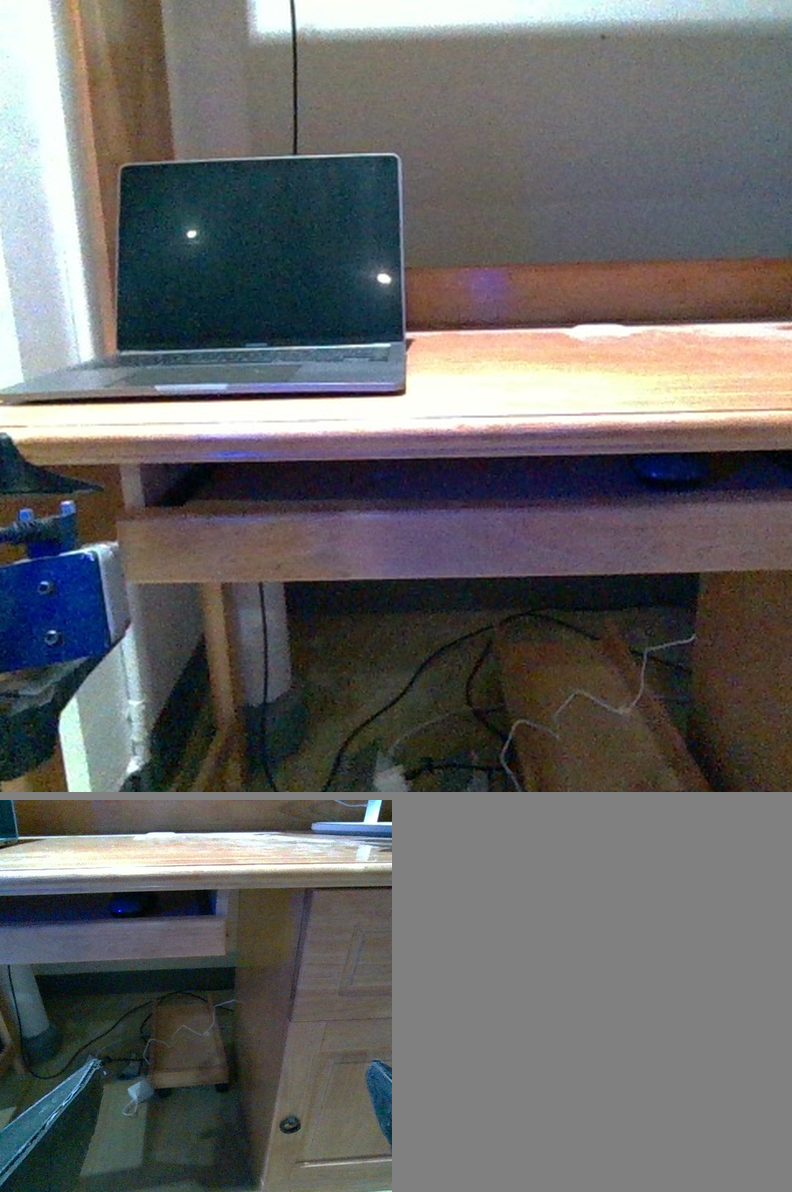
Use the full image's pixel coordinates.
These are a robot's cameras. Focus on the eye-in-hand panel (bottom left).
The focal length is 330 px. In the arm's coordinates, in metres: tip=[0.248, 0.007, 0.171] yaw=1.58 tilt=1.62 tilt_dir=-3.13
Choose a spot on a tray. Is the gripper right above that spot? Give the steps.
Tray: pixel (84, 939)
Where the gripper would land: (231, 1072)
Gap right in the picture: about -0.155 m
Gap up in the picture: about 0.294 m
Picture right, in the arm's axes = (cos(yaw), sin(yaw)) = (cos(1.58), sin(1.58)) = (-0.009, 1.000)
Picture up, in the arm's axes = (-sin(yaw), cos(yaw)) = (-1.000, -0.009)
Move = gap right * picture right + gap up * picture up = -0.155 * (-0.009, 1.000) + 0.294 * (-1.000, -0.009) = (-0.293, -0.158) m
Goal = tip + move = (0.248, 0.007) + (-0.293, -0.158) = (-0.045, -0.151) m
Distance to move = sqrt((-0.293)^2 + (-0.158)^2) = 0.333 m
Lined up (within 0.02 m)? 0.333 >= 0.02, so no
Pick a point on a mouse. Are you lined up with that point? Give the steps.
Mouse: pixel (128, 905)
Where the gripper would land: (231, 1072)
Gap right in the picture: about -0.104 m
Gap up in the picture: about 0.318 m
Picture right, in the arm's axes = (cos(yaw), sin(yaw)) = (cos(1.58), sin(1.58)) = (-0.009, 1.000)
Picture up, in the arm's axes = (-sin(yaw), cos(yaw)) = (-1.000, -0.009)
Move = gap right * picture right + gap up * picture up = -0.104 * (-0.009, 1.000) + 0.318 * (-1.000, -0.009) = (-0.317, -0.107) m
Goal = tip + move = (0.248, 0.007) + (-0.317, -0.107) = (-0.069, -0.100) m
Distance to move = sqrt((-0.317)^2 + (-0.107)^2) = 0.335 m
Lined up (within 0.02 m)? 0.335 >= 0.02, so no
